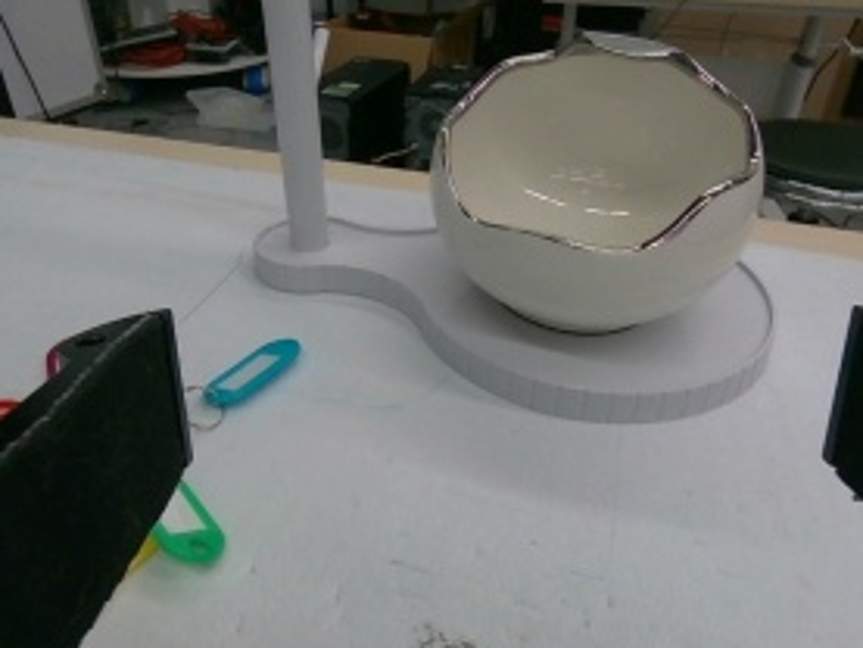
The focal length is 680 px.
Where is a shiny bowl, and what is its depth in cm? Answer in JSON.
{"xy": [599, 157], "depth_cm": 31.9}
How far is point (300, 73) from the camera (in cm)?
30.1
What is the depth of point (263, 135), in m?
2.387
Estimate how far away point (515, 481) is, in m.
0.237
